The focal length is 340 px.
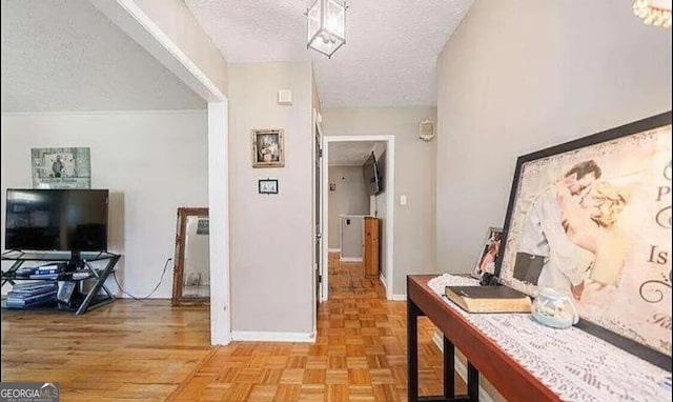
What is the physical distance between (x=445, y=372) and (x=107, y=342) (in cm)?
255

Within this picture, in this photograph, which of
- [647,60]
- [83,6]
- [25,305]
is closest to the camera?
[647,60]

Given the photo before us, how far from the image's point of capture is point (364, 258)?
5.36 metres

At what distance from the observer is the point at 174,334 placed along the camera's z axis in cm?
285

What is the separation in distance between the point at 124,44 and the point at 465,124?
2347mm

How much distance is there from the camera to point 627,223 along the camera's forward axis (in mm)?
787

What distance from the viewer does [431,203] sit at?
12.8 feet

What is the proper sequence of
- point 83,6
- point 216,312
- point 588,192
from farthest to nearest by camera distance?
point 216,312 → point 83,6 → point 588,192

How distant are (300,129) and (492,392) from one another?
214 centimetres

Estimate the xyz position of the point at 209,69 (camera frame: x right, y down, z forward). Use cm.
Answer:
(-88, -91, 233)

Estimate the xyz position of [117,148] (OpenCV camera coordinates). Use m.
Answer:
(-2.53, -0.60, 3.89)

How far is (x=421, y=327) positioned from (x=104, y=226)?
3.34m

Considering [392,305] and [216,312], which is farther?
[392,305]

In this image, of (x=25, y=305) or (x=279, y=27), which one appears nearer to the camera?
(x=279, y=27)

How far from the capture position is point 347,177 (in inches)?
321

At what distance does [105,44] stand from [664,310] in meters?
3.05

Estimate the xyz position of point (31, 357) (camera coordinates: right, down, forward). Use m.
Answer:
(-2.18, 1.11, 2.41)

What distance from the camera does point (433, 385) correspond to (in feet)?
6.67

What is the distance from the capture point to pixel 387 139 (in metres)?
3.93

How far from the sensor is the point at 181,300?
3646 mm

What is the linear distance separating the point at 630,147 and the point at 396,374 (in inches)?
73.0

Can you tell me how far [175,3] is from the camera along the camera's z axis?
5.92 feet

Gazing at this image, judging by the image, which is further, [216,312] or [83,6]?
[216,312]
